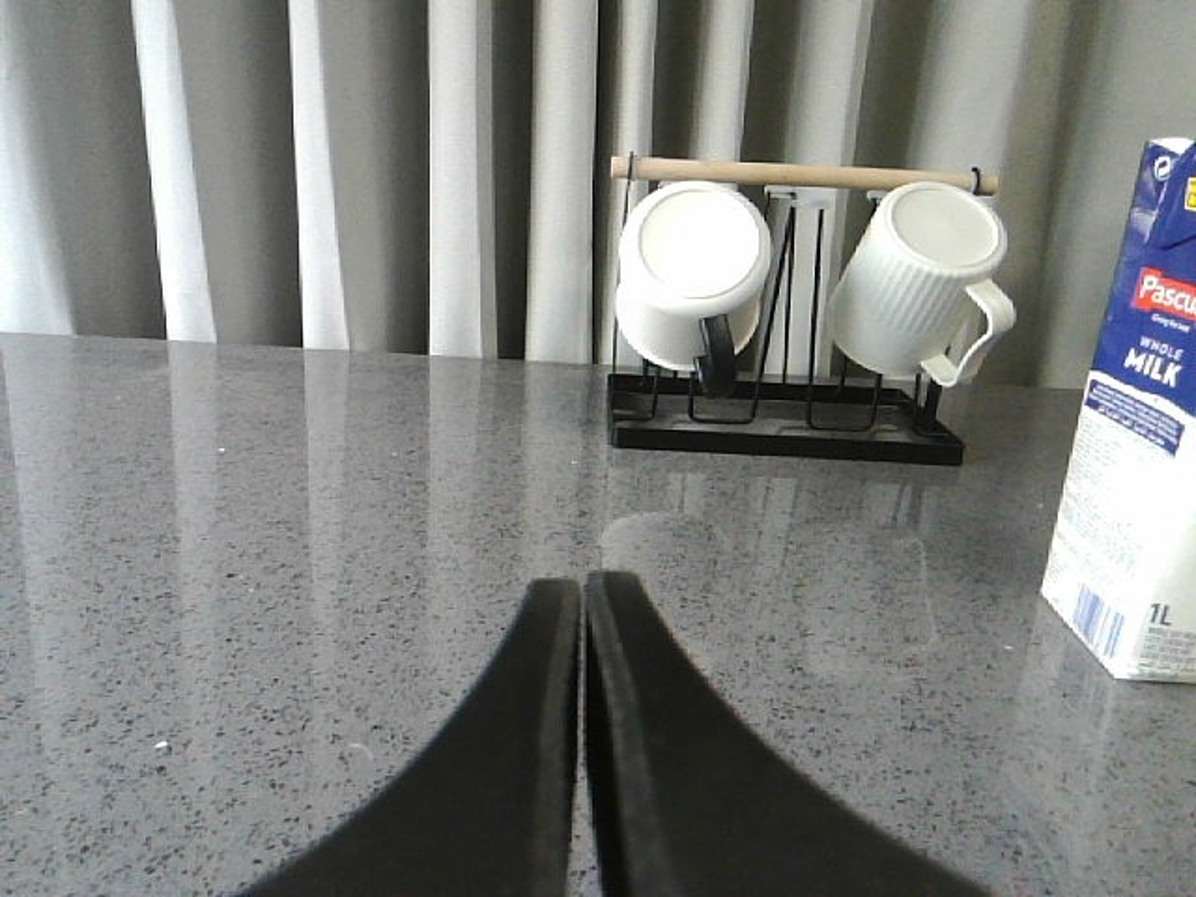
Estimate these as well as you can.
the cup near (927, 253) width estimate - 0.10 meters.
